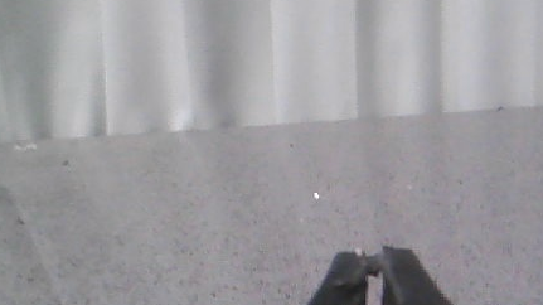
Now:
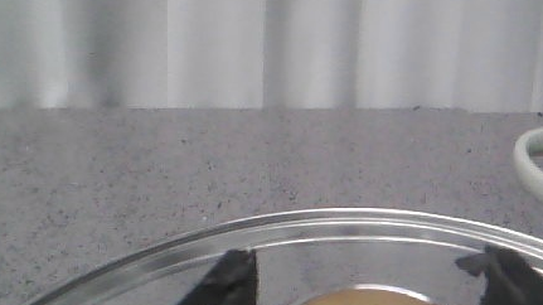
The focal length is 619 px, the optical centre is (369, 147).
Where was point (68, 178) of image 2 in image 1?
[199, 174]
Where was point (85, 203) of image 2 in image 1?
[215, 189]
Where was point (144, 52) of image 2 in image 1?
[254, 75]
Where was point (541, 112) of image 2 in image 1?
out of view
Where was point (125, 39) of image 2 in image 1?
[238, 65]
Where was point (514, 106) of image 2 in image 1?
out of view
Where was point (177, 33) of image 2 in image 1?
[281, 56]
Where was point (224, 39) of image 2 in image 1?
[322, 58]
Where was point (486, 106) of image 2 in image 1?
out of view
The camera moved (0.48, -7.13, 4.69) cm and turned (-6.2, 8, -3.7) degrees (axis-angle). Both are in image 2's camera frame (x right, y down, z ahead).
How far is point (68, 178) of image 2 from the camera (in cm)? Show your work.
In image 1: (199, 174)
Lens distortion: small
With the camera's turn undone = (199, 174) rotated by (6.2, -8, 3.7) degrees = (102, 92)
Parallax in y = 92 - 178 = -86 px
Pixels from centre = 92 - 147 = -55 px
Depth = (focal length * move down - pixels from centre * move ahead) / parallax = (619 * (-7.13) - (-55) * 4.69) / (-86) = (-4413.47 - (-257.95)) / (-86) = -4155.52 / (-86) = 48.3 cm
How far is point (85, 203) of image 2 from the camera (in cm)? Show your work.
In image 1: (215, 189)
Lens distortion: small
With the camera's turn undone = (215, 189) rotated by (6.2, -8, 3.7) degrees = (119, 109)
Parallax in y = 109 - 203 = -94 px
Pixels from centre = 109 - 147 = -38 px
Depth = (focal length * move down - pixels from centre * move ahead) / parallax = (619 * (-7.13) - (-38) * 4.69) / (-94) = (-4413.47 - (-178.22)) / (-94) = -4235.25 / (-94) = 45.1 cm
